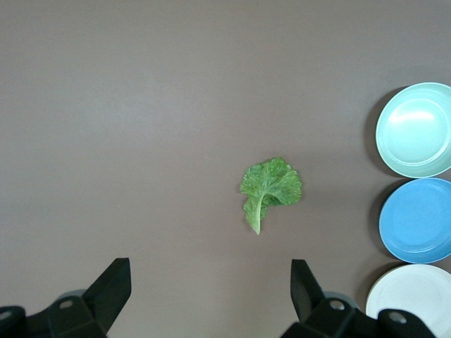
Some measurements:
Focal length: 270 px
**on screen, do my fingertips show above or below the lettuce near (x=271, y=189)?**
In the image, the fingertips are below the lettuce near (x=271, y=189).

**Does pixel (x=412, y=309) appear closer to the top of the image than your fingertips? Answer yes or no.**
No.

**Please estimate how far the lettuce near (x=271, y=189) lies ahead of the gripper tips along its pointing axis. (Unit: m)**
0.437 meters from the fingertips.

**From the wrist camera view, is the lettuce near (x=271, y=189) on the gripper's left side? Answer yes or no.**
no

